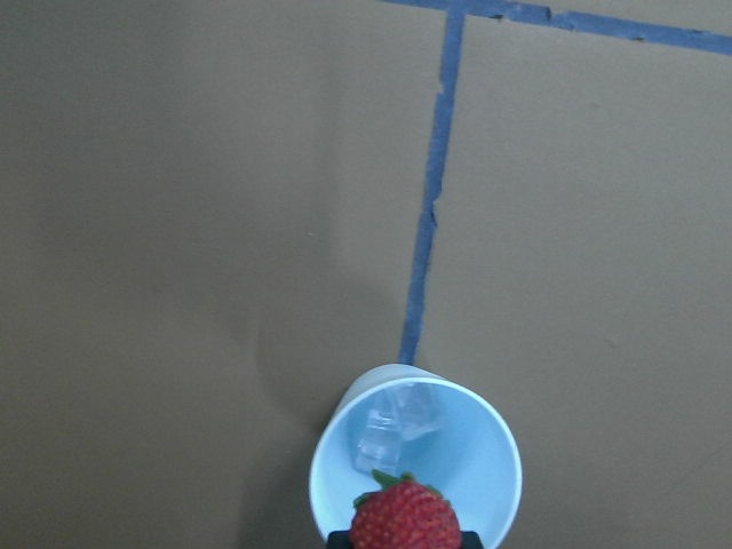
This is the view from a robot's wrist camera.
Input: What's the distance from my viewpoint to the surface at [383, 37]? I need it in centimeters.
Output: 27.0 centimeters
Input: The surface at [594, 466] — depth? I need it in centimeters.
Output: 28.2 centimeters
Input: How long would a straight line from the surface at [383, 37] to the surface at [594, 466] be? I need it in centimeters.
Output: 24.9 centimeters
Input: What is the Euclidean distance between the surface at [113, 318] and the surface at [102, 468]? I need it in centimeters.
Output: 7.6 centimeters
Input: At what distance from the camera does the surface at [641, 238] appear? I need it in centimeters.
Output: 28.0 centimeters
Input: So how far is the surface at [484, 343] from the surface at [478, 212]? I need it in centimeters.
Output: 6.8 centimeters
